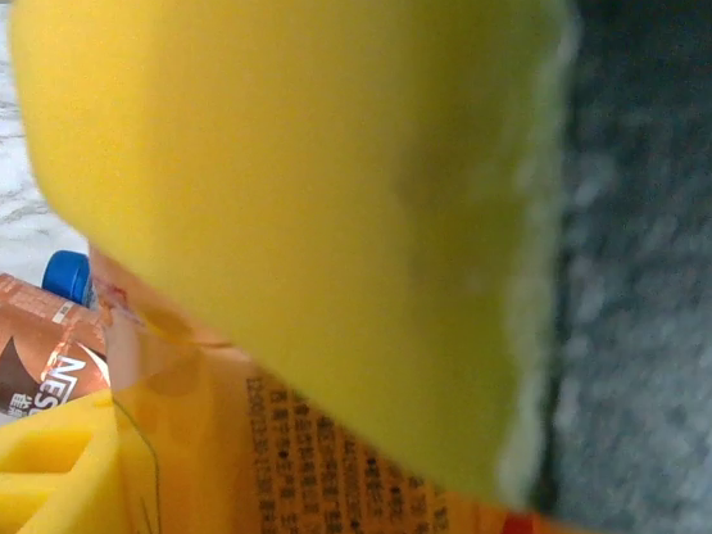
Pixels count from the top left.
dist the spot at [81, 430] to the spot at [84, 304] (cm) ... 21.4
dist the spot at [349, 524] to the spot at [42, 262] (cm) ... 30.5
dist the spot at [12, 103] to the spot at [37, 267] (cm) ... 15.5
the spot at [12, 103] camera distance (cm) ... 35.8
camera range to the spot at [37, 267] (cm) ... 29.1
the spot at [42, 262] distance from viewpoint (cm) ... 29.5
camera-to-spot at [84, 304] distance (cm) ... 25.9
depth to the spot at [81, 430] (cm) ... 7.1
